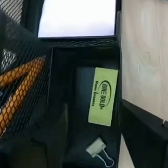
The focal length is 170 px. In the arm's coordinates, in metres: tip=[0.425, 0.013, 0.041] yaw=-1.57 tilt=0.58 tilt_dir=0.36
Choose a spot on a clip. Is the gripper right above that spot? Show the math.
Clip: at (96, 150)
Where the gripper would land: (98, 106)
Offset right in the picture ≈ -0.003 m
Offset up in the picture ≈ -0.039 m
Picture right, in the arm's axes = (cos(yaw), sin(yaw)) = (cos(-1.57), sin(-1.57)) = (0.001, -1.000)
Picture up, in the arm's axes = (-sin(yaw), cos(yaw)) = (1.000, 0.001)
Move = offset right × picture right + offset up × picture up = -0.003 × (0.001, -1.000) + (-0.039) × (1.000, 0.001) = (-0.039, 0.003) m
Goal = tip + move = (0.425, 0.013) + (-0.039, 0.003) = (0.386, 0.016) m
Length of the move = √((-0.039)² + 0.003²) = 0.039 m
Lined up (within 0.02 m)? 0.039 ≥ 0.02, so no
